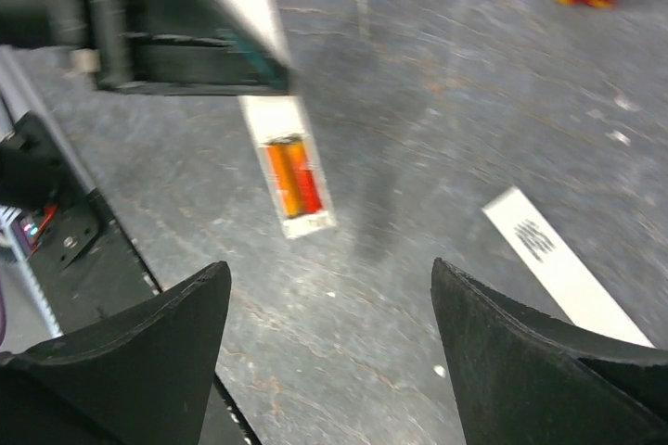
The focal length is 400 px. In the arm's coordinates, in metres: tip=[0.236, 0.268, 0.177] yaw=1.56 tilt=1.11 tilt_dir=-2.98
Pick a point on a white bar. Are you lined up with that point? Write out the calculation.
White bar: pixel (584, 300)
Where the gripper would land if lowered vertically: (402, 286)
Error right in the image ~ 0.121 m
Error up in the image ~ -0.012 m
Image right, in the arm's axes = (cos(yaw), sin(yaw)) = (cos(1.56), sin(1.56)) = (0.011, 1.000)
Image up, in the arm's axes = (-sin(yaw), cos(yaw)) = (-1.000, 0.011)
Move = error right * image right + error up * image up = 0.121 * (0.011, 1.000) + (-0.012) * (-1.000, 0.011) = (0.013, 0.121) m
Goal = tip + move = (0.236, 0.268) + (0.013, 0.121) = (0.249, 0.389) m
Length of the move = sqrt(0.013**2 + 0.121**2) = 0.122 m
Lined up (within 0.02 m)? 0.122 >= 0.02, so no
